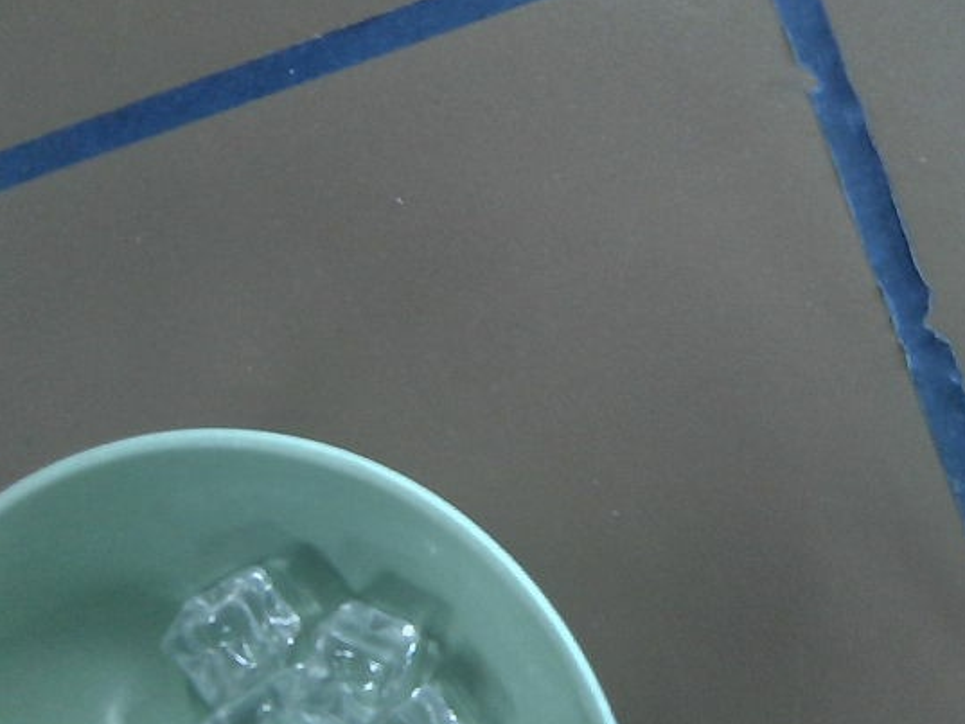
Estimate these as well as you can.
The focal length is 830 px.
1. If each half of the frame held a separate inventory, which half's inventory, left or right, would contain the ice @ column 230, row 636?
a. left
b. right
a
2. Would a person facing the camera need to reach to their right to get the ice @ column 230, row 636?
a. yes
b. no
a
